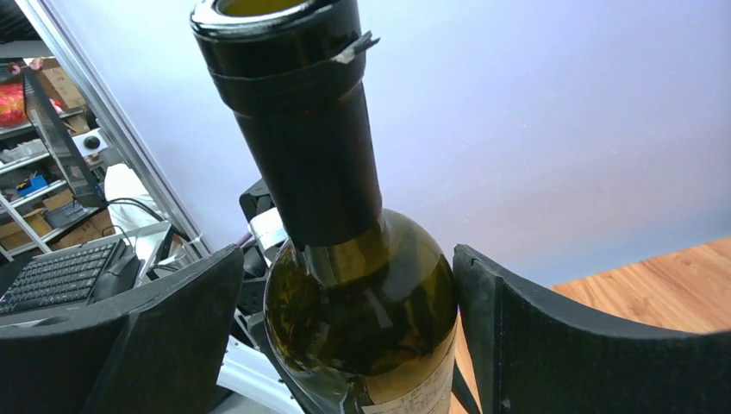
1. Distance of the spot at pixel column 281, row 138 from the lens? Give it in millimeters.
Roughly 80 mm.
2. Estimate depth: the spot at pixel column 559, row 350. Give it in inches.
Roughly 2.7 in.
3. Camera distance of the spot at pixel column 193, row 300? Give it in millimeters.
Roughly 105 mm.
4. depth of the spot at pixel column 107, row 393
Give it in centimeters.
Roughly 7.0 cm.
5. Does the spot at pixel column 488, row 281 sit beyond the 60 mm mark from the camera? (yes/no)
Yes.
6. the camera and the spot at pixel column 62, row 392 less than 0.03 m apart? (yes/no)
No.
